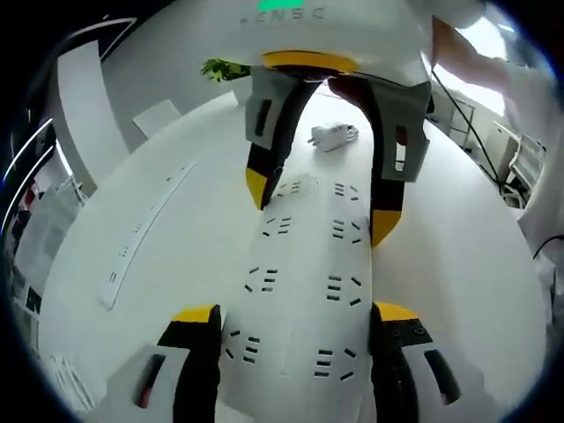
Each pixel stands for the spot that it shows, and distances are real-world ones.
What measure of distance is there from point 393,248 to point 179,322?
16.8cm

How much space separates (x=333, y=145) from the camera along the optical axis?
10.61 inches

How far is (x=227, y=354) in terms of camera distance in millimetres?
80

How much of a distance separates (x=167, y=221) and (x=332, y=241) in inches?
8.19

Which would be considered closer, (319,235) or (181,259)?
(319,235)

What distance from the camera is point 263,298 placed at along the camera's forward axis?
10.0 centimetres

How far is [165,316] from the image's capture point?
12.2 cm

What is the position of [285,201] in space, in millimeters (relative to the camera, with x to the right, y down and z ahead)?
(-4, -15, 152)

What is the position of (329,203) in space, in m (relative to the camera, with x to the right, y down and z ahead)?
(0.030, -0.013, 0.141)

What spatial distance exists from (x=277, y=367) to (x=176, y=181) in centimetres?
31.4

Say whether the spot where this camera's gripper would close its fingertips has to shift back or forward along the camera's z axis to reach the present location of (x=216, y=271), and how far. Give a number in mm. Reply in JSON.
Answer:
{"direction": "forward", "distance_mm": 28}

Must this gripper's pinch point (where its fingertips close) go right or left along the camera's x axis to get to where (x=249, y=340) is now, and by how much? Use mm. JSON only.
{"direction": "left", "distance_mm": 20}

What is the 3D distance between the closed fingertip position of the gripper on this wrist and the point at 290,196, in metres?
0.076

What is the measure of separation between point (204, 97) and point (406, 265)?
2638 millimetres

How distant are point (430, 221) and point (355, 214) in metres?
0.103

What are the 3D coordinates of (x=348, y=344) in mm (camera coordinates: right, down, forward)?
(31, 66, 79)

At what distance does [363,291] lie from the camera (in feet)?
0.327

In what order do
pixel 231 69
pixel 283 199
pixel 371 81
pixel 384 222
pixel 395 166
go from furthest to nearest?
1. pixel 231 69
2. pixel 283 199
3. pixel 384 222
4. pixel 395 166
5. pixel 371 81

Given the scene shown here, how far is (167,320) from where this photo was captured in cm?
12.0

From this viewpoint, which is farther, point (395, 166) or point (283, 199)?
point (283, 199)

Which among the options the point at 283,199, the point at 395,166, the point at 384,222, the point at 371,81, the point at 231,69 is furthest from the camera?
the point at 231,69

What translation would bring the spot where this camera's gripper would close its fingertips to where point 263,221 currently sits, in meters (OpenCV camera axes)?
(-0.018, -0.049, 0.018)

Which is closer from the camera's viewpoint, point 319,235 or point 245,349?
point 245,349

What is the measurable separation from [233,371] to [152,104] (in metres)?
3.076

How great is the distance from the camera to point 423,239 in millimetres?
147

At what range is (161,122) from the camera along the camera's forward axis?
876mm

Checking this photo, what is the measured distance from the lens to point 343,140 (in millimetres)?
271
